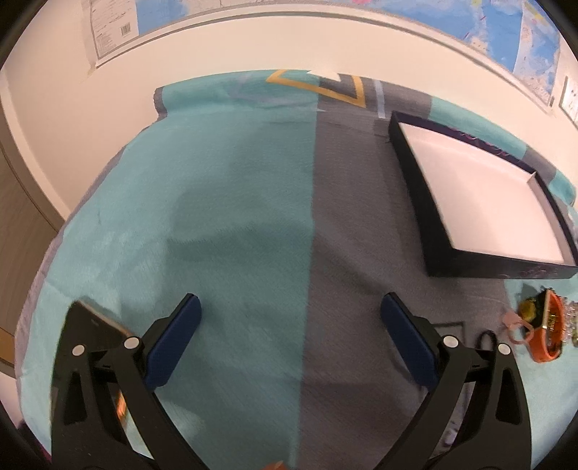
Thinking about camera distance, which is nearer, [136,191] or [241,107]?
[136,191]

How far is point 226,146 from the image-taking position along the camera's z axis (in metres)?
0.204

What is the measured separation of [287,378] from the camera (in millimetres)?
91

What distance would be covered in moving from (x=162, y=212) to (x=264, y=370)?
134 millimetres

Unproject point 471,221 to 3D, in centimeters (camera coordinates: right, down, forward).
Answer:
(16.0, -1.0, 14.9)

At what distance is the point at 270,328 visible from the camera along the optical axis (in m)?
0.106

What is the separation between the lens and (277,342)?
0.102 m

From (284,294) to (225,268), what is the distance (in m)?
0.038

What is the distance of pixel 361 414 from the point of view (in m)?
0.078

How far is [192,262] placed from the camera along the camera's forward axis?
127 millimetres

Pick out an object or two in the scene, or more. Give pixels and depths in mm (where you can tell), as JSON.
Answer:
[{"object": "teal-and-grey patterned woven cloth", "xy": [235, 202], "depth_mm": 156}, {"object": "white floor", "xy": [487, 199]}]

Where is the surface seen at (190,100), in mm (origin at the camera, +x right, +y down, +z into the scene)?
(-157, -208, 278)

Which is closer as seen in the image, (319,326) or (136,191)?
(319,326)

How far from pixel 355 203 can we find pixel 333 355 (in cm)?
10.6

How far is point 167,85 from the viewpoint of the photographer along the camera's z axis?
0.269m

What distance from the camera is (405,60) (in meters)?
0.210

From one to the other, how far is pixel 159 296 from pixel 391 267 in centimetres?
14.3

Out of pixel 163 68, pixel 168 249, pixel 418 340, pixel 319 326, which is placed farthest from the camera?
pixel 163 68
